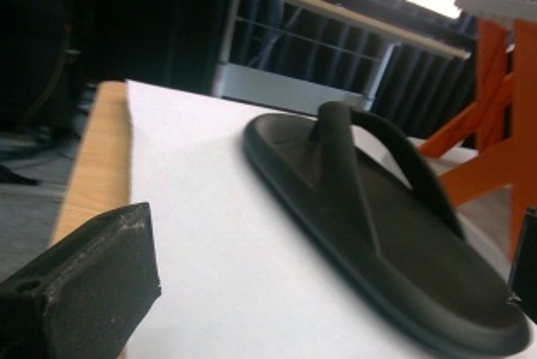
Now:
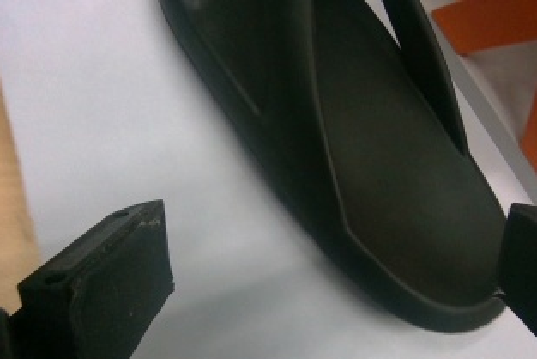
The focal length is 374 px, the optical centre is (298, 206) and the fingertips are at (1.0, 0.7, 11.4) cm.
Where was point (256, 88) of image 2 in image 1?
[311, 173]
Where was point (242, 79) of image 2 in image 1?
[301, 169]
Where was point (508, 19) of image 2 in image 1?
[482, 175]
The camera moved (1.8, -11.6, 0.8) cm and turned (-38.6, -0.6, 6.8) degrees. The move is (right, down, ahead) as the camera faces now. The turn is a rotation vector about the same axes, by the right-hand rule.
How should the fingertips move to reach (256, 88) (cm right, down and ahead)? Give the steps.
Match in image 1: (311, 173)
Lens distortion: small
Without the rotation = (311, 173) rotated by (38.6, 0.6, -6.8) degrees = (296, -152)
Disparity in y = -152 - 88 = -240 px
Pixels from centre = -152 - 206 = -358 px
Depth = (focal length * move down - pixels from centre * move ahead) / disparity = (374 * (-11.6) - (-358) * 0.8) / (-240) = (-4338.4 - (-286.4)) / (-240) = -4052 / (-240) = 16.9 cm
Right of the camera = (x - centre x) * depth / focal length = (256 - 298) * 16.9 / 374 = -1.9 cm
Down from the camera = (y - centre y) * depth / focal length = (88 - 206) * 16.9 / 374 = -5.3 cm
From the fingertips = (right, down, depth) - fingertips = (-1.9, -5.3, 16.9) - (1.0, 0.7, 11.4) = (-2.9, -6.0, 5.5) cm
Between the fingers? no
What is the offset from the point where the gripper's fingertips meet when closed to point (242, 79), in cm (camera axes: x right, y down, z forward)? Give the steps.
Match in image 1: (301, 169)
Lens distortion: small
Without the rotation = (301, 169) rotated by (38.6, 0.6, -6.8) degrees = (281, -158)
Disparity in y = -158 - 79 = -237 px
Pixels from centre = -158 - 206 = -364 px
Depth = (focal length * move down - pixels from centre * move ahead) / disparity = (374 * (-11.6) - (-364) * 0.8) / (-237) = (-4338.4 - (-291.2)) / (-237) = -4047.2 / (-237) = 17.1 cm
Right of the camera = (x - centre x) * depth / focal length = (242 - 298) * 17.1 / 374 = -2.6 cm
Down from the camera = (y - centre y) * depth / focal length = (79 - 206) * 17.1 / 374 = -5.8 cm
From the fingertips = (right, down, depth) - fingertips = (-2.6, -5.8, 17.1) - (1.0, 0.7, 11.4) = (-3.6, -6.5, 5.7) cm
Between the fingers? no
